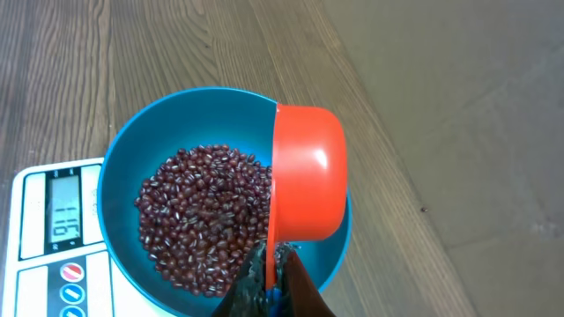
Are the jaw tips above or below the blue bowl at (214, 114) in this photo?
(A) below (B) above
(A)
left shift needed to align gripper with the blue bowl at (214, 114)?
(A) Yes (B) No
(A)
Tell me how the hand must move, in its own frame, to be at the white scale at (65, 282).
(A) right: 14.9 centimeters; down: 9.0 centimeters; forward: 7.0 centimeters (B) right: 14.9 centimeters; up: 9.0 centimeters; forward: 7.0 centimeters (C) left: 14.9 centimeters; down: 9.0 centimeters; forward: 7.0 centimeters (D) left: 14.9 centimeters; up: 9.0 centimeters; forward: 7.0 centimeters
(C)
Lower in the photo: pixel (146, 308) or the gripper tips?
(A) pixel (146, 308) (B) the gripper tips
(A)
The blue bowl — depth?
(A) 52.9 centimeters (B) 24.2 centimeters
(B)
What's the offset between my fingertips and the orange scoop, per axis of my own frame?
Right: 1.1 centimeters; up: 1.4 centimeters; forward: 1.7 centimeters
